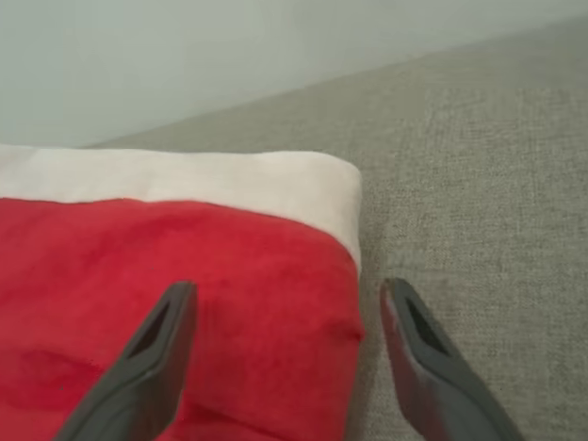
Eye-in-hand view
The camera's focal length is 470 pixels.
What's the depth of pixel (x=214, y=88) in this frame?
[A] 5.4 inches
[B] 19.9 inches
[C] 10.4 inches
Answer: [B]
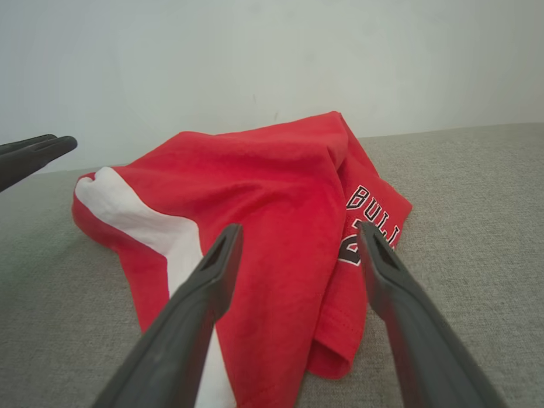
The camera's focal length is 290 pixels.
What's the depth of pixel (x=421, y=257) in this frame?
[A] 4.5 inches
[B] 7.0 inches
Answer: [B]
